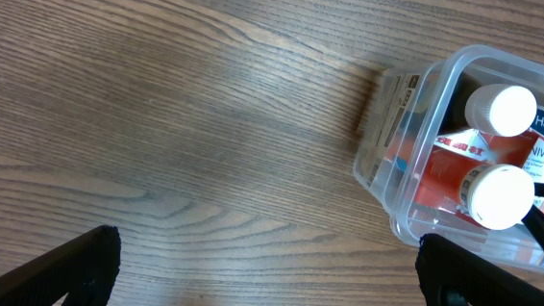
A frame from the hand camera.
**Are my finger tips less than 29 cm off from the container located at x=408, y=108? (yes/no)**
Yes.

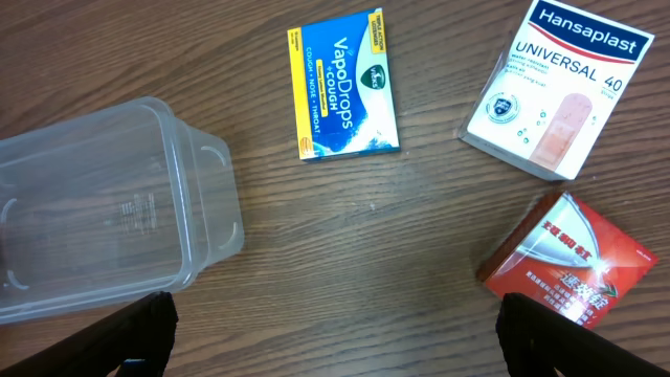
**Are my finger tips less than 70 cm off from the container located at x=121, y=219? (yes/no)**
Yes.

